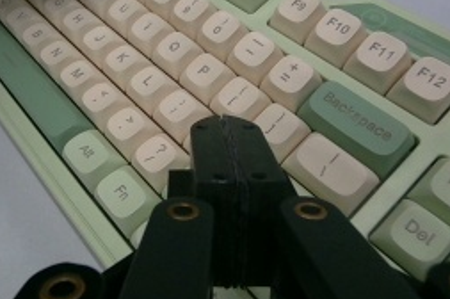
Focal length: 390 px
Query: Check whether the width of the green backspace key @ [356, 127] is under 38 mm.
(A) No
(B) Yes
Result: (B) Yes
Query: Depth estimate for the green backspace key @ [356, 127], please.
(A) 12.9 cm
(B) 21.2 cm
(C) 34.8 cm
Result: (A) 12.9 cm
